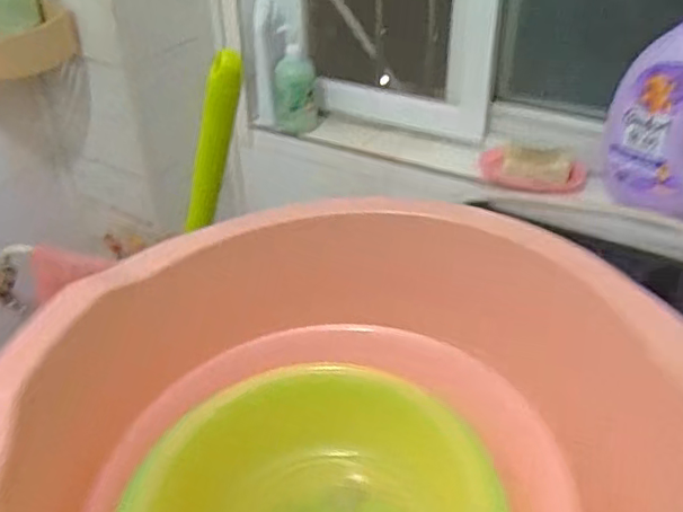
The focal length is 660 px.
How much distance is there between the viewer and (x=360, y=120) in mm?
1181

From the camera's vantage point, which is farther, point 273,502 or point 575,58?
point 575,58

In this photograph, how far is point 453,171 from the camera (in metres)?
1.09

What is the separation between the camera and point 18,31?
101.7cm

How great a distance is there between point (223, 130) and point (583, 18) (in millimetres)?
653

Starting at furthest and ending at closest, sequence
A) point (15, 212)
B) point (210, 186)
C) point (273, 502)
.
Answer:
1. point (15, 212)
2. point (210, 186)
3. point (273, 502)

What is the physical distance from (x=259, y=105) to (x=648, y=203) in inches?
27.04

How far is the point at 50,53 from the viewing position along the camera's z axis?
3.518 feet

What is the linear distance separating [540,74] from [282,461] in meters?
0.81

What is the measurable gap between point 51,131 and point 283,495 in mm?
956

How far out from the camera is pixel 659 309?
17.33 inches

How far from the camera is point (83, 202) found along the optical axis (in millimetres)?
1325

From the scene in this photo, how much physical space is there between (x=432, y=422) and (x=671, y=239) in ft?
1.78

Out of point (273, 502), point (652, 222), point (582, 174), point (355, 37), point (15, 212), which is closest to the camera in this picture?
point (273, 502)

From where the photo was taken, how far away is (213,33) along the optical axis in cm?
113.9

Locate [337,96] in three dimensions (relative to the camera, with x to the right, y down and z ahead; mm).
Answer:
(-7, -288, 1193)

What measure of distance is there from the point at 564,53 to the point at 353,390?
766 millimetres

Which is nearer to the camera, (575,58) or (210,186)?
(210,186)

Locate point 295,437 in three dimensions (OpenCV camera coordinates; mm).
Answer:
(-35, 139, 506)

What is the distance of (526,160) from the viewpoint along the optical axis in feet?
3.38

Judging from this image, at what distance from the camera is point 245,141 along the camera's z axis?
127.7 cm

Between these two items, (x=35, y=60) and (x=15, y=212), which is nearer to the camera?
(x=35, y=60)

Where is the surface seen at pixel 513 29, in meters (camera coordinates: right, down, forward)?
(0.276, -0.362, 1.059)
